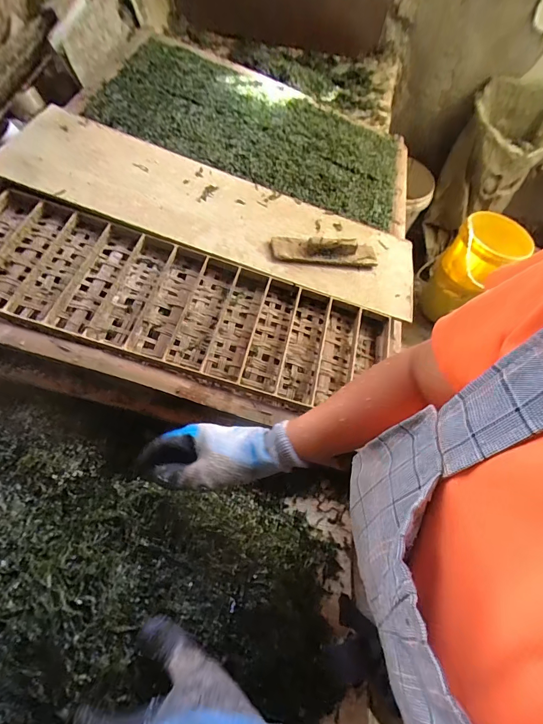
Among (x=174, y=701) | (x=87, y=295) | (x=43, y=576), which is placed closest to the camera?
(x=174, y=701)

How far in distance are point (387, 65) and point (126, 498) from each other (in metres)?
1.53

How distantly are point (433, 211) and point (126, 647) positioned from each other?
1.81 metres

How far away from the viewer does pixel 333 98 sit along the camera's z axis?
1.15 m

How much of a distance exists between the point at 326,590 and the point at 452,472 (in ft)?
1.46

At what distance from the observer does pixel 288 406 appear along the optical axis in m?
0.59

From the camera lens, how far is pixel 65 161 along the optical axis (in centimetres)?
66.4

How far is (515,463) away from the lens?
0.598ft

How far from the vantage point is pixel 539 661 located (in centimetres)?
15.8

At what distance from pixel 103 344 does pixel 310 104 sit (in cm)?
87.8

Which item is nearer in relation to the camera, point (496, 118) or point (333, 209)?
point (333, 209)

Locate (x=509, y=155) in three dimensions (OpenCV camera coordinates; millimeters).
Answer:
(999, -863, 1555)

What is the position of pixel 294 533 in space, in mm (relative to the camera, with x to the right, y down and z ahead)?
(34, 257, 559)

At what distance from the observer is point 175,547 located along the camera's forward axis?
0.45 m

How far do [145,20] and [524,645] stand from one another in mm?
1479

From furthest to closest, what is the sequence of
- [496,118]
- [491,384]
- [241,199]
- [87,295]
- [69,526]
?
[496,118] → [241,199] → [87,295] → [69,526] → [491,384]

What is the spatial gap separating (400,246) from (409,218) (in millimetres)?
947

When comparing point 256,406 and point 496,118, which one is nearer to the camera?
point 256,406

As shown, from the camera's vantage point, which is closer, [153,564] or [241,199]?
[153,564]

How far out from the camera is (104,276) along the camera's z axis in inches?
24.53

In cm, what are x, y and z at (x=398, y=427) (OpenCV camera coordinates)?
(8.8, 4.5, 25.8)

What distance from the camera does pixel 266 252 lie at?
704 mm

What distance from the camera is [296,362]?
64.0 cm
